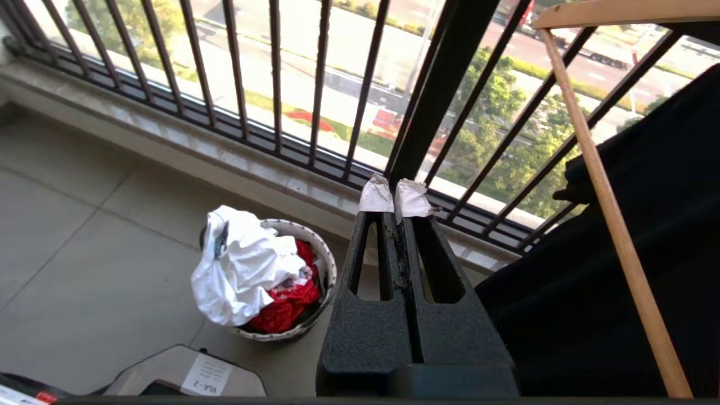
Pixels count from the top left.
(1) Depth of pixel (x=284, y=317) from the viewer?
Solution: 932 mm
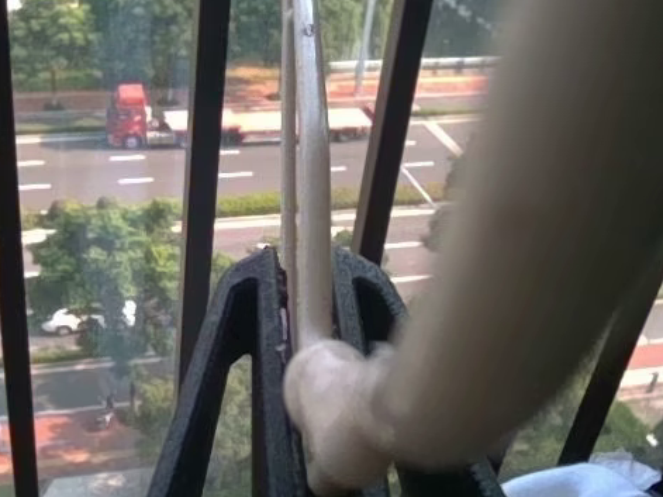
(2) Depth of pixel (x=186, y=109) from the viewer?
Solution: 523 mm
